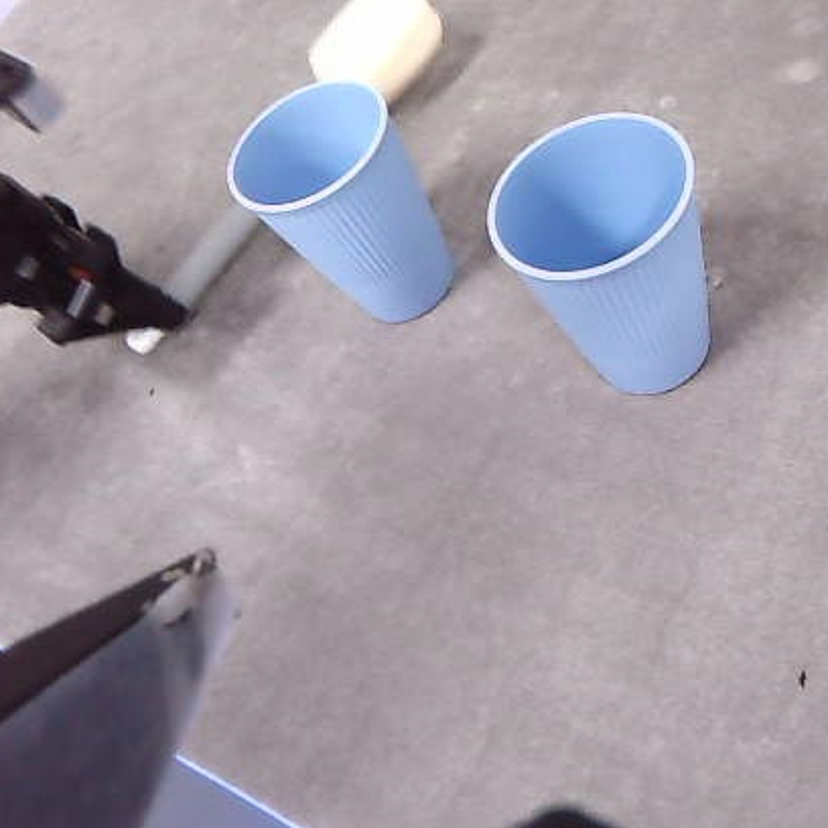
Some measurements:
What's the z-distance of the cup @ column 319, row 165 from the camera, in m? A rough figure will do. 0.47m
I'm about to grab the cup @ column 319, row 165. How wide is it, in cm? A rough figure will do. 7cm
